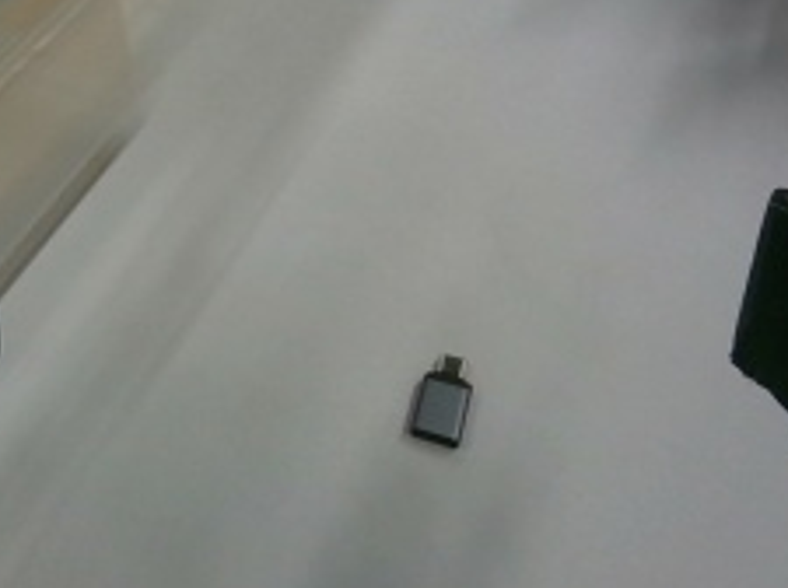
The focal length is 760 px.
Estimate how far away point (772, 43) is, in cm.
31.6
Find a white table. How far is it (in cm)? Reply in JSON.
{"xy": [635, 82], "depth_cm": 30.6}
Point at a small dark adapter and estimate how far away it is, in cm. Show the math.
Location: (439, 407)
Edge pixels: (414, 392), (468, 405)
Apparent size = sqrt((468 - 414)^2 + (405 - 392)^2) = 56 px
Physical size ≈ 1.6 cm
Distance = focal length * physical size / apparent size = 760 * 1.6 / 56 = 21.7 cm
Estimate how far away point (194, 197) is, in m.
0.279
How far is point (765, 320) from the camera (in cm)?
8.2
